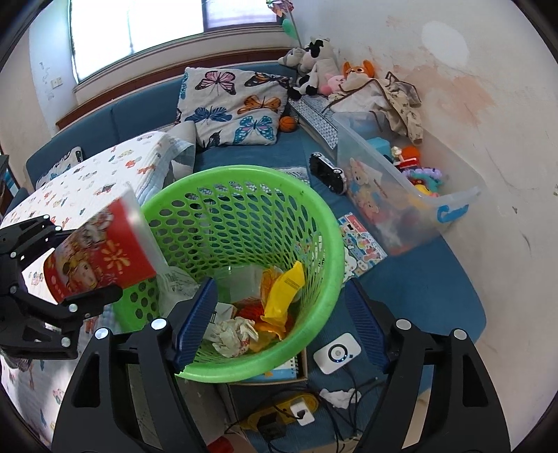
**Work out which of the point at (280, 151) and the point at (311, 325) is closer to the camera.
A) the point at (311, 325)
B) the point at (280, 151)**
A)

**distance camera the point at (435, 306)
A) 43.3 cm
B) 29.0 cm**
A)

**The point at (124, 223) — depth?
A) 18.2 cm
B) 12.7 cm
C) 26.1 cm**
B)

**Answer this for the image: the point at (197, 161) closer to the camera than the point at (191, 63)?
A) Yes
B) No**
A)

